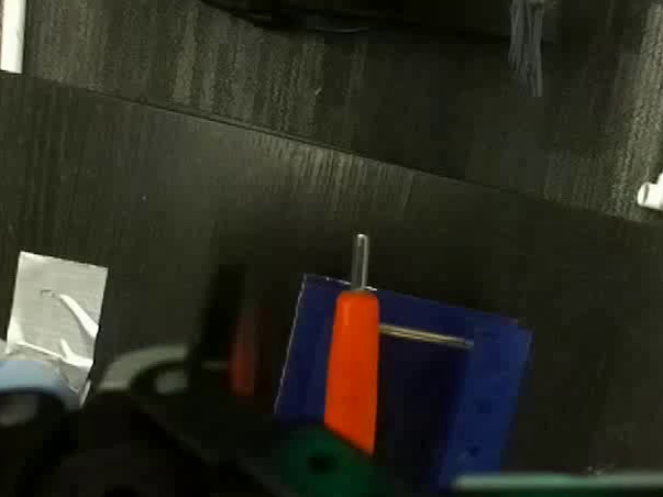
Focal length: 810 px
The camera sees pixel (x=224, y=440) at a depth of 0.095 m.
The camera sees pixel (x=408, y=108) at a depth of 1.333 m.
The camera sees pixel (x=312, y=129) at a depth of 1.334 m.
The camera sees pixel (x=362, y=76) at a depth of 1.329 m.
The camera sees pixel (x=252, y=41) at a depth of 1.325 m.
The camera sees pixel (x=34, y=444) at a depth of 0.096 m.
